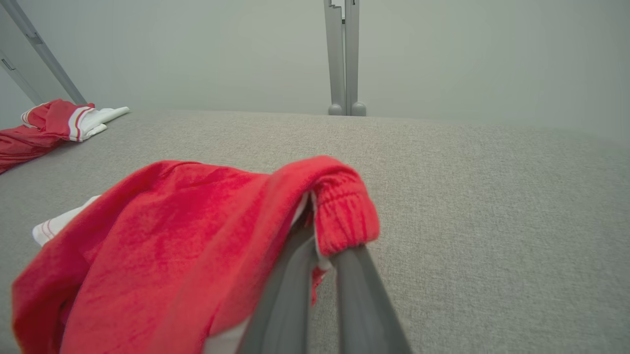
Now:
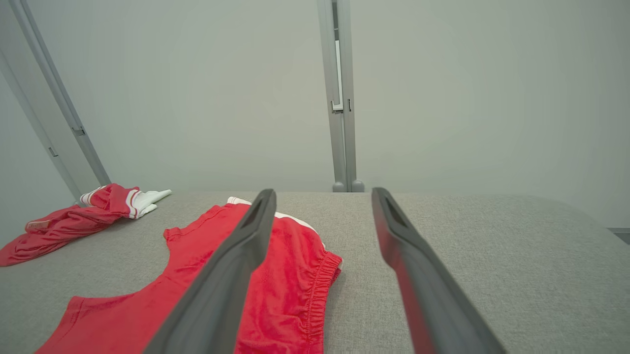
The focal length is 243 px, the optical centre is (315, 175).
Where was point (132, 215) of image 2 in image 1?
[73, 137]
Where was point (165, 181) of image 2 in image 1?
[140, 99]
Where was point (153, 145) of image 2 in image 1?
[117, 54]
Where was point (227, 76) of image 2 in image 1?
out of view
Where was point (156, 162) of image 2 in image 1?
[125, 76]
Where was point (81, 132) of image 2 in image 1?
[38, 40]
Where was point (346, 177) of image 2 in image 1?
[345, 99]
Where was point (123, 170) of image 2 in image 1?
[93, 85]
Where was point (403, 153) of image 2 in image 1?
[418, 69]
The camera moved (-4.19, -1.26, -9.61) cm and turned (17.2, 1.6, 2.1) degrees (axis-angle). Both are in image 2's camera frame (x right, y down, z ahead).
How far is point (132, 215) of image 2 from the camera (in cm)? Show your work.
Same point in image 1: (73, 137)
Lens distortion: too large to triangulate
Depth by eye ≈ 44.2 cm
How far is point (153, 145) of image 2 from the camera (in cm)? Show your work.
Same point in image 1: (117, 54)
Lens distortion: too large to triangulate
Depth by eye ≈ 84.0 cm
